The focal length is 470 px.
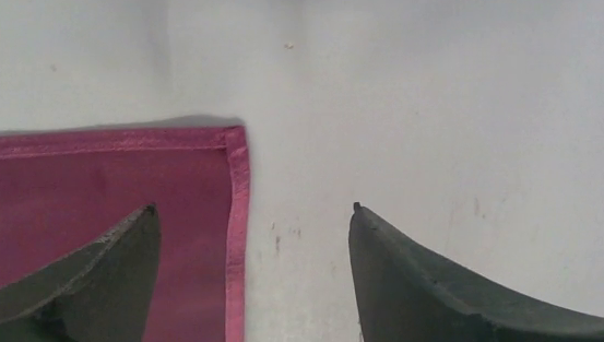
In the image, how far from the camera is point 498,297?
0.276ft

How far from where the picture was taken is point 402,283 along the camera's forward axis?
99 millimetres

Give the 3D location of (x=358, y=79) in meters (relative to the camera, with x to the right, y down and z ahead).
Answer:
(0.021, -0.035, 0.181)

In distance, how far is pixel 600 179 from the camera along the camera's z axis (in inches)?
8.92

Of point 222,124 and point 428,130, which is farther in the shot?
point 428,130

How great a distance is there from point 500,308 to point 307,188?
4.77 inches

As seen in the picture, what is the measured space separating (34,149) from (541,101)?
201 millimetres

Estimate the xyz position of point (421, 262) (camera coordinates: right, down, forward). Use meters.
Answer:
(0.025, 0.019, 0.102)

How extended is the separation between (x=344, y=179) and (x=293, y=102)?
40 mm

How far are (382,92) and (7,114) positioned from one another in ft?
0.452

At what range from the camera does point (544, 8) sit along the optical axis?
0.615 ft

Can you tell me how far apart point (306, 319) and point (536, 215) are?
0.116 metres

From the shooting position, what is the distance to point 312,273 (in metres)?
0.210

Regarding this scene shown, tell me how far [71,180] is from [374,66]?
121 millimetres

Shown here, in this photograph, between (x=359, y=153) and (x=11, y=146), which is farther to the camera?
(x=359, y=153)

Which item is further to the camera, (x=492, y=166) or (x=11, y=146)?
(x=492, y=166)

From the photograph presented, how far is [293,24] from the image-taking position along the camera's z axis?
167mm

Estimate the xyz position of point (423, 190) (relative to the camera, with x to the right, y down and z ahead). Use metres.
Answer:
(0.051, 0.008, 0.206)

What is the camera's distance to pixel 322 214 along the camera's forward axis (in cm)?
19.9

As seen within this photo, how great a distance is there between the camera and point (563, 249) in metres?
0.238

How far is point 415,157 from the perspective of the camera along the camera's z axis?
20.0 centimetres
